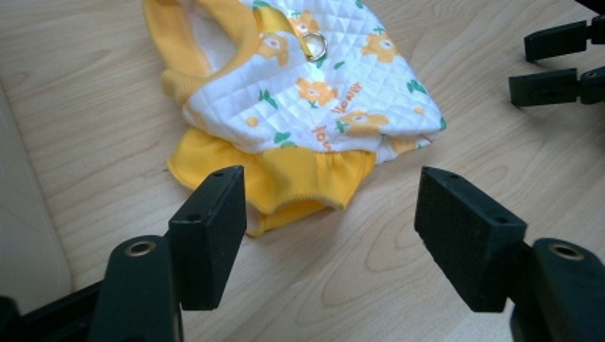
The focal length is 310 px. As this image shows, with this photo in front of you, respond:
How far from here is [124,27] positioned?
234mm

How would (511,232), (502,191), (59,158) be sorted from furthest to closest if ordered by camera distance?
(502,191), (59,158), (511,232)

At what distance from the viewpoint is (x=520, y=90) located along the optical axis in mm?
226

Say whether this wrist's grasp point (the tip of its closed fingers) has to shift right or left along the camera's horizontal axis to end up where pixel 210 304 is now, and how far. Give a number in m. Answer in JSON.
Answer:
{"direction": "left", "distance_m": 0.031}

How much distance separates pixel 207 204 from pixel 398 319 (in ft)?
0.395

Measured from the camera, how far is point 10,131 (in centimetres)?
16.0

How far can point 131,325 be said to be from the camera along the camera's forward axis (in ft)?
0.156

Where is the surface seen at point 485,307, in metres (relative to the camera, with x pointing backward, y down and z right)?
(-0.072, 0.032, 0.043)

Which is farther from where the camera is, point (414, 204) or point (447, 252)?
point (414, 204)

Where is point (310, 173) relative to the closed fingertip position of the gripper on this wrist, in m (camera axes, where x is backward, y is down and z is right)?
(-0.024, -0.007, -0.006)

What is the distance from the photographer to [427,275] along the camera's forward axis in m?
0.163

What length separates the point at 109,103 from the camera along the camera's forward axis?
19.6 cm

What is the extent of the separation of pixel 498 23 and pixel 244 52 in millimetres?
274

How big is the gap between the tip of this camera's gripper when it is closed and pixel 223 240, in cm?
4.7

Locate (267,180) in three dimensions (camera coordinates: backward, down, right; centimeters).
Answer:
(-15.2, 0.4, -1.7)

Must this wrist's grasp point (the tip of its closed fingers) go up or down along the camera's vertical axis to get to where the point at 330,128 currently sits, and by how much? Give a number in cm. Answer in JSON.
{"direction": "up", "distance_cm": 3.0}

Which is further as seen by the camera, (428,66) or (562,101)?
(428,66)

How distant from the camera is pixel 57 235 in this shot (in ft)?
0.494

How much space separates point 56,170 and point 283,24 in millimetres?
157

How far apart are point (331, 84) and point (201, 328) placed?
0.526ft

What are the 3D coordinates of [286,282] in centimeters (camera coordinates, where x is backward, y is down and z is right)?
(-15.3, 5.5, -0.8)

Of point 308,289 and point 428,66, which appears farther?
point 428,66

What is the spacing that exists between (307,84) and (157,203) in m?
0.117

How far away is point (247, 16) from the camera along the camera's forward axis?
0.629 ft

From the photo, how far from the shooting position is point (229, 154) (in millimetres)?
166

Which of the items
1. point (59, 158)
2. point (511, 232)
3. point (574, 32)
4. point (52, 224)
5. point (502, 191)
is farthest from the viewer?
point (574, 32)

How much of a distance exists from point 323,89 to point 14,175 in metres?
0.167
